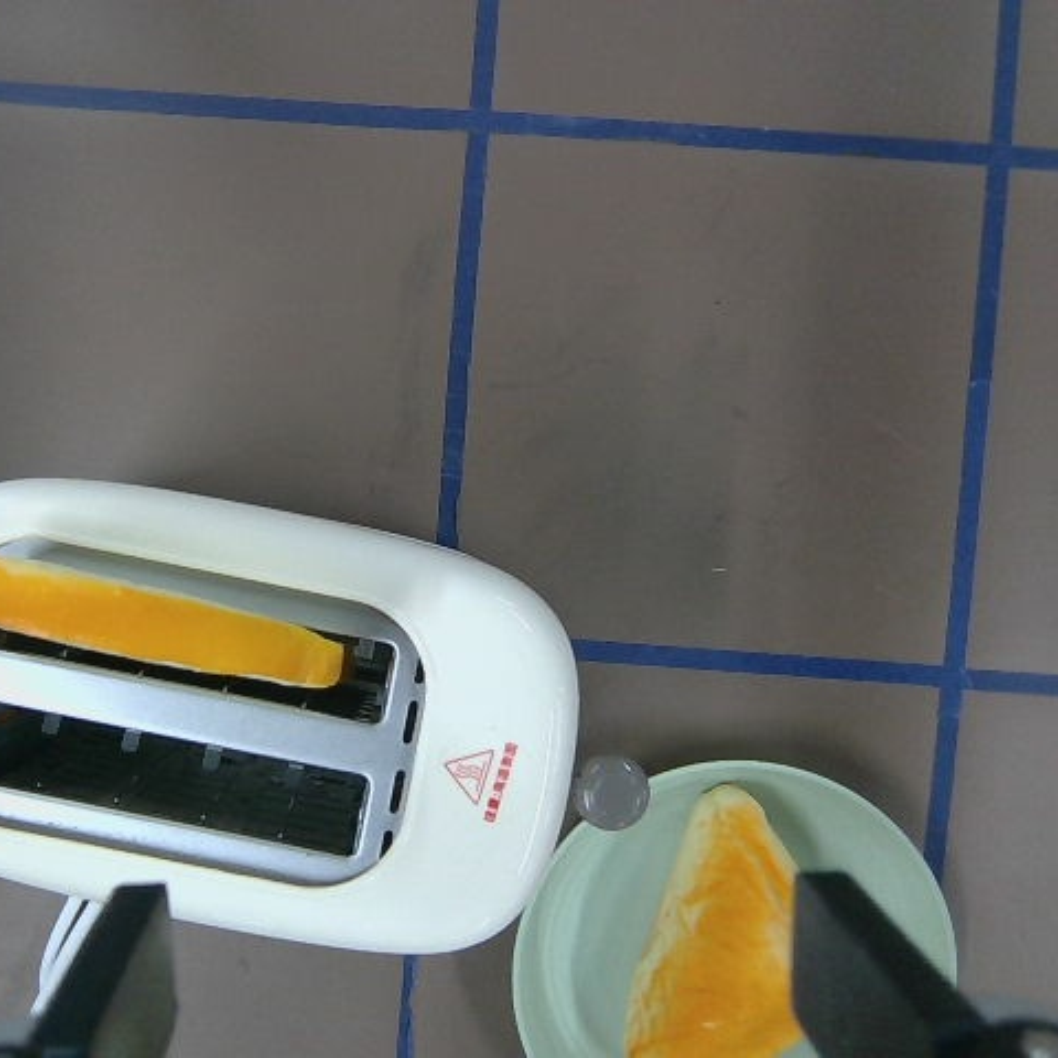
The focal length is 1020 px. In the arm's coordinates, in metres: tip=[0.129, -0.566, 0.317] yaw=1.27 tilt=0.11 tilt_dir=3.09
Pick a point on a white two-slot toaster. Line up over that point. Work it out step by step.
White two-slot toaster: at (378, 814)
Spot straight below the gripper: (454, 726)
Offset right in the image ~ -0.024 m
Offset up in the image ~ -0.027 m
Image right, in the arm's axes = (cos(yaw), sin(yaw)) = (cos(1.27), sin(1.27)) = (0.296, 0.955)
Image up, in the arm's axes = (-sin(yaw), cos(yaw)) = (-0.955, 0.296)
Move = offset right * image right + offset up * image up = -0.024 * (0.296, 0.955) + (-0.027) * (-0.955, 0.296) = (0.019, -0.031) m
New position = tip + move = (0.129, -0.566) + (0.019, -0.031) = (0.148, -0.597) m
Distance to move = sqrt(0.019**2 + (-0.031)**2) = 0.036 m
Already lined up (within 0.02 m)? 0.036 >= 0.02, so no
